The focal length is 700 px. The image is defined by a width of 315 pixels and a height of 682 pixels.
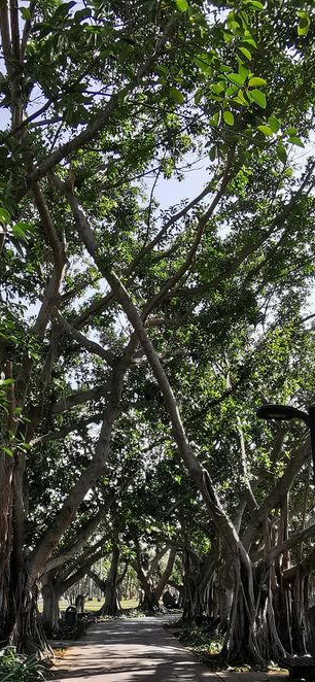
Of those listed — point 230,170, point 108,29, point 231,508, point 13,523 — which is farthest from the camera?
point 231,508

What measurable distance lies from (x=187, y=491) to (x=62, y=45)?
1238 centimetres

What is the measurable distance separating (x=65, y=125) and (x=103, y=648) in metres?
12.8

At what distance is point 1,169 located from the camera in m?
3.63

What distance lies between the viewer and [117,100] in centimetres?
493

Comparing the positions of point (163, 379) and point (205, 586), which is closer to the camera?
point (163, 379)

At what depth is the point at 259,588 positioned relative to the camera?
11671 mm

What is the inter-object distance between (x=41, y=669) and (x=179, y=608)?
31069 millimetres

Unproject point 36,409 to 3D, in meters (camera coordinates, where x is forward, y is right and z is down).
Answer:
(10.61, -1.85, 1.06)

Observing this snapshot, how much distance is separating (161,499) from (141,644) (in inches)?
141

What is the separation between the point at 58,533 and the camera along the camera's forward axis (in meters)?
10.9

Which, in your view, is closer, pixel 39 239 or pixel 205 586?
pixel 39 239

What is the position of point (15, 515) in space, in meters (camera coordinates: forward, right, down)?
(10.36, -2.13, 2.64)

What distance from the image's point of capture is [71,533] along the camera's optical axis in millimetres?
19001

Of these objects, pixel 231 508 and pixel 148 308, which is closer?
pixel 148 308

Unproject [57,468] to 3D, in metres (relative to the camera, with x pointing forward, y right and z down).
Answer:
(14.29, -2.08, 2.64)

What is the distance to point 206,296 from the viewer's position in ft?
37.4

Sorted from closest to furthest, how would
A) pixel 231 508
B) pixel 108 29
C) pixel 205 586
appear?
pixel 108 29 → pixel 231 508 → pixel 205 586

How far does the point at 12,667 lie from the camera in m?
8.25

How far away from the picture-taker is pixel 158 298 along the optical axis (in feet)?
32.6

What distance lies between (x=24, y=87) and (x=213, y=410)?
28.4 ft

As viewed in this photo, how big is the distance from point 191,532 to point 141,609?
1749 centimetres

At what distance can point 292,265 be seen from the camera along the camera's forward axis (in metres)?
11.4
